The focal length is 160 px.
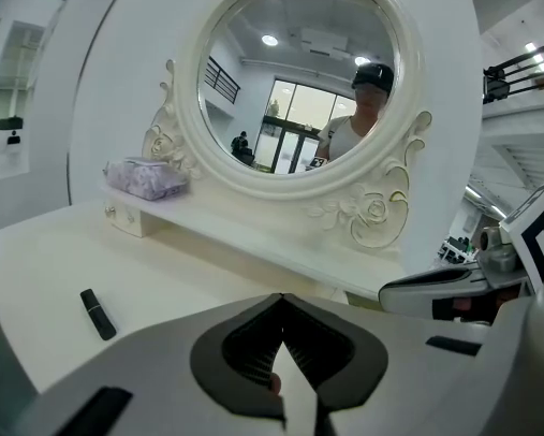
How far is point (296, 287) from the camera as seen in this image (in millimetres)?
303

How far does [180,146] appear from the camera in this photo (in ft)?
1.097

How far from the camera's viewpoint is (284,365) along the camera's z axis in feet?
0.525

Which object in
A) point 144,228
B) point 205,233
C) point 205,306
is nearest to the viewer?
point 205,306

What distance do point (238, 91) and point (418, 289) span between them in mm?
5288

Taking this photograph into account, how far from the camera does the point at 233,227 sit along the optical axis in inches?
11.08

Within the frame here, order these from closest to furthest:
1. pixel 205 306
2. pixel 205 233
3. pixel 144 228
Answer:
pixel 205 306 → pixel 205 233 → pixel 144 228

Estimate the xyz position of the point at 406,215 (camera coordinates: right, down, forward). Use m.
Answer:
(0.269, -0.005, 0.267)

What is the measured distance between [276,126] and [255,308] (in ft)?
14.855

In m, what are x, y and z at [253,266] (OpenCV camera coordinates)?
(-0.039, 0.102, 0.331)

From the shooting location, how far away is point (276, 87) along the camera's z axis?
3650 millimetres

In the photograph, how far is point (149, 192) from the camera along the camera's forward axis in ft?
0.857

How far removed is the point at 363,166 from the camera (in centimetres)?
25.9

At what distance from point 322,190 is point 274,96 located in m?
4.709

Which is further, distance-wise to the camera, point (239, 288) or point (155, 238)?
point (155, 238)

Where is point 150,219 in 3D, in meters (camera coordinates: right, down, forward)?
(-0.264, 0.004, 0.310)

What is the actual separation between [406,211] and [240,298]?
1.146ft

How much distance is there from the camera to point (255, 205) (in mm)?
336

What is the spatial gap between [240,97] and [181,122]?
4804 millimetres

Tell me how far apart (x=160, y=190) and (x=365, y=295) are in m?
0.386

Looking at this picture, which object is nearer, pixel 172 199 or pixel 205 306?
pixel 205 306

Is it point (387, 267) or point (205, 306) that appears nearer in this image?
point (205, 306)

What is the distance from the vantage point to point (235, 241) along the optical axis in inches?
9.56
